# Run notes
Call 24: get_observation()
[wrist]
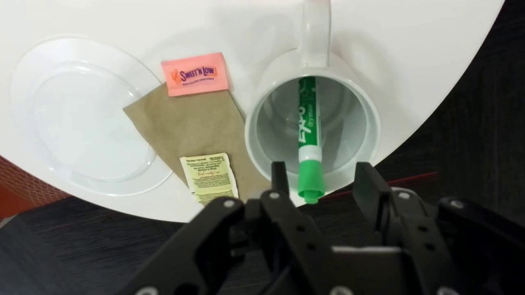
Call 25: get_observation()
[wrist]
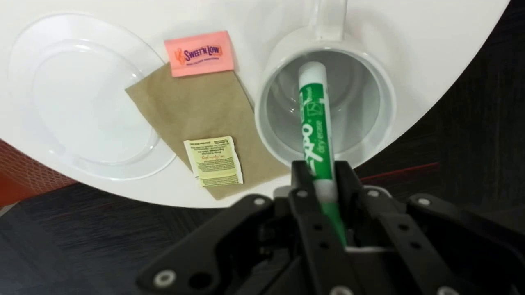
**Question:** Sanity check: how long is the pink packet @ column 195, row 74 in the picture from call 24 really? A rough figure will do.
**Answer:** About 6 centimeters.

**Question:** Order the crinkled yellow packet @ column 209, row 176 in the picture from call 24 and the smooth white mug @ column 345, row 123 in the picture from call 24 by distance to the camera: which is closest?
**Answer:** I'd say the smooth white mug.

